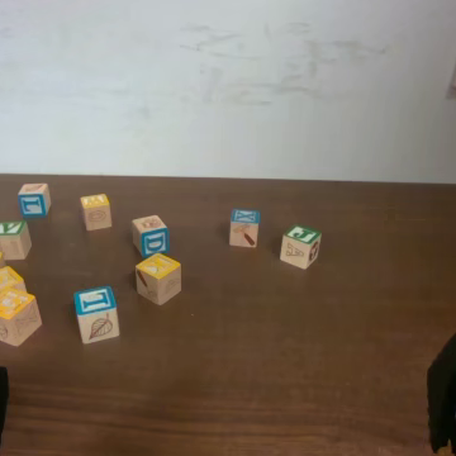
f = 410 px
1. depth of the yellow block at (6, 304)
approximately 32.6 centimetres
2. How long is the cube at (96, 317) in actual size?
approximately 4.2 centimetres
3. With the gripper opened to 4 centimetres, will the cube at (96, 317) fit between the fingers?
yes
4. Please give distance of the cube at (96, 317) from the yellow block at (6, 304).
approximately 7.3 centimetres
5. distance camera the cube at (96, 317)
approximately 32.3 centimetres
